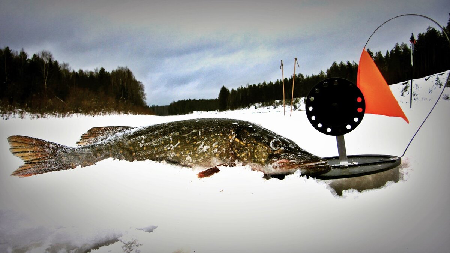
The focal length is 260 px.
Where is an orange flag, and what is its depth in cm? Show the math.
Location: (376, 89)
Opposite edges: (360, 54), (407, 122)
Span in pixels = sqrt((407 - 360)^2 + (122 - 54)^2) = 83 px
Real span ≈ 17.1 cm
Distance from the camera = focal length * real span / span in pixels = 260 * 17.1 / 83 = 53.6 cm
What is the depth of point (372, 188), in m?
0.474
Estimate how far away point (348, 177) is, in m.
0.451
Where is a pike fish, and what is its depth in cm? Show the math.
Location: (174, 147)
Opposite edges: (9, 147), (327, 161)
Span in pixels = sqrt((327 - 9)^2 + (161 - 147)^2) = 318 px
Real span ≈ 71.7 cm
Distance from the camera = focal length * real span / span in pixels = 260 * 71.7 / 318 = 58.6 cm
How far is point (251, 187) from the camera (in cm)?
49.0
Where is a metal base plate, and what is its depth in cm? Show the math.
Location: (359, 165)
Opposite edges: (316, 176), (401, 160)
Span in pixels = sqrt((401 - 316)^2 + (176 - 160)^2) = 86 px
Real span ≈ 16.7 cm
Distance from the camera = focal length * real span / span in pixels = 260 * 16.7 / 86 = 50.5 cm
